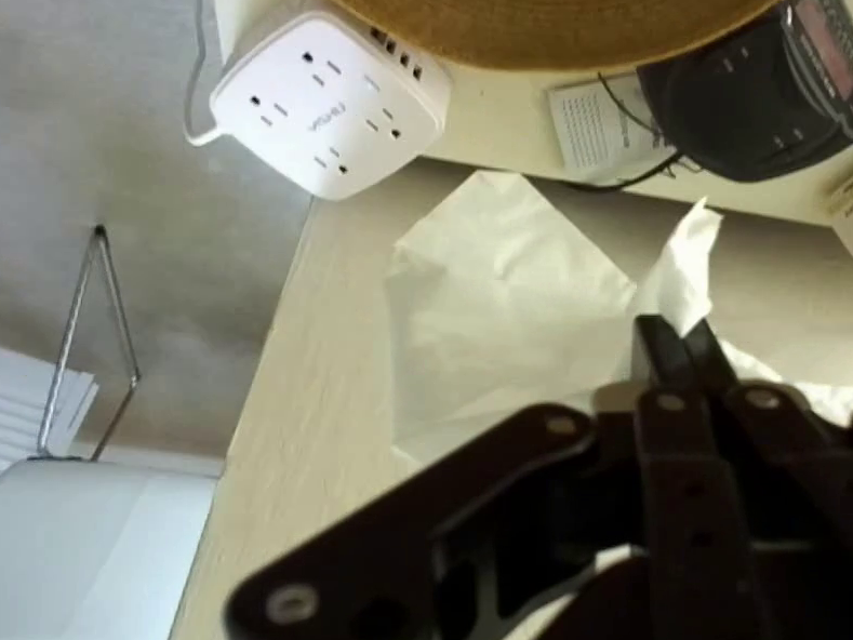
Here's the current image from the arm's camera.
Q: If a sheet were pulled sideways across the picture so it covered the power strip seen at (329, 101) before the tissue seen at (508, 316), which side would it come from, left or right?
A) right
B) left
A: B
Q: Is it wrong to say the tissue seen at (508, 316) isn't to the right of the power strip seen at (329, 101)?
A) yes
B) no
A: A
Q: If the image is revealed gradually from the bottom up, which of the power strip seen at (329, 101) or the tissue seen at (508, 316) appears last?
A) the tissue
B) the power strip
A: B
